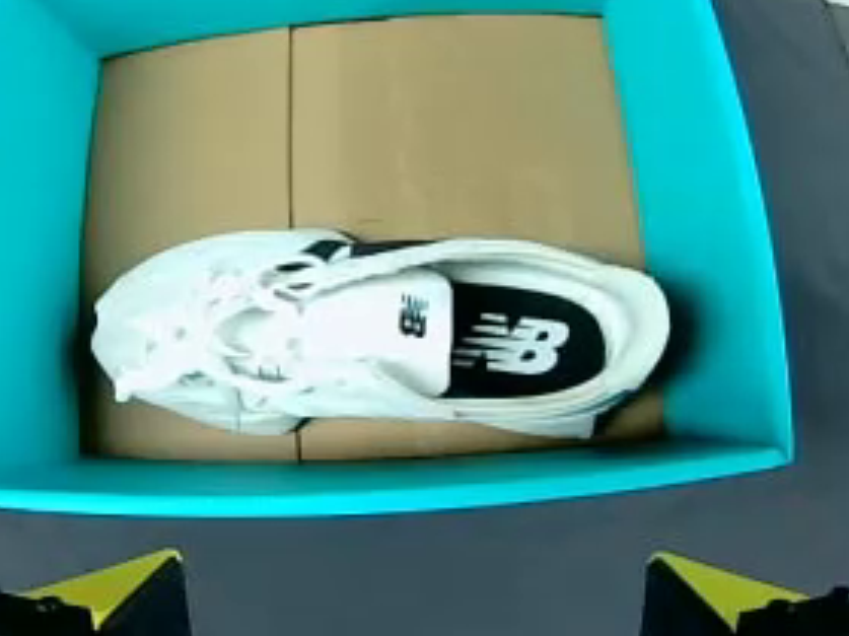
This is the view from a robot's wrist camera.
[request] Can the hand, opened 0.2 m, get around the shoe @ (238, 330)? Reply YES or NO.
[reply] YES
